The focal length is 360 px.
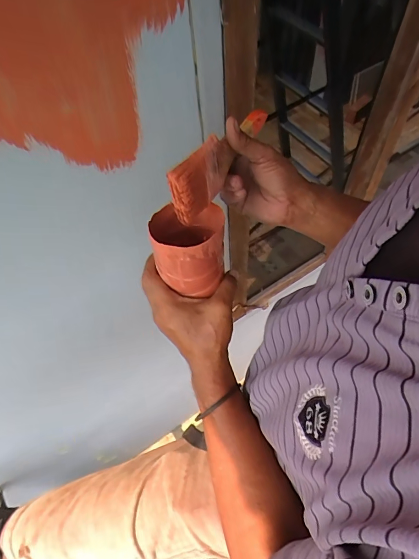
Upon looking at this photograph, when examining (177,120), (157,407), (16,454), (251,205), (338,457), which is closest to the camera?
(338,457)

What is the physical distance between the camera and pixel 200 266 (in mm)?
400

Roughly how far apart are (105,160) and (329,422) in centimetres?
69.6

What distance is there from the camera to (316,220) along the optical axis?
45.9 centimetres

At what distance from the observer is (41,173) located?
489mm

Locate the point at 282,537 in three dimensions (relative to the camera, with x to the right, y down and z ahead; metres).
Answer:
(0.066, 0.233, 0.330)

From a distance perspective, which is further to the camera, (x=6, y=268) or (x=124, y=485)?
(x=6, y=268)

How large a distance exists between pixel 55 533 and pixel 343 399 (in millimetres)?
502

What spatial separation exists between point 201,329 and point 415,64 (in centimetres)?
81.2

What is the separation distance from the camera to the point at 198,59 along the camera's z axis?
19.79 inches

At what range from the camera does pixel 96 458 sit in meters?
1.48

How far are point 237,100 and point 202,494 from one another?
585 millimetres

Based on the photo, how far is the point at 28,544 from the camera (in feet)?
1.68

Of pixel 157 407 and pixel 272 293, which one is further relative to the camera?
pixel 157 407

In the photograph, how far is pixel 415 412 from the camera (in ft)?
0.57

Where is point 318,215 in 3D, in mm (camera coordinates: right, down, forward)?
(136, -80, 455)

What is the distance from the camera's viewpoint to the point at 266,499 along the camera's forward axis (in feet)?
1.15

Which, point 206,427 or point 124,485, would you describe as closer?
point 206,427

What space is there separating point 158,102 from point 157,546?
1.987ft

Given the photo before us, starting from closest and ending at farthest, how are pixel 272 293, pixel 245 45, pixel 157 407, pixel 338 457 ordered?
pixel 338 457
pixel 245 45
pixel 272 293
pixel 157 407

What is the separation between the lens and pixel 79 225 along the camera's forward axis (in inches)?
25.26

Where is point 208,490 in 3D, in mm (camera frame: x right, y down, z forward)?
(-1, 275, 475)

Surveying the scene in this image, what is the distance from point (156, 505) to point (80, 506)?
0.12 metres
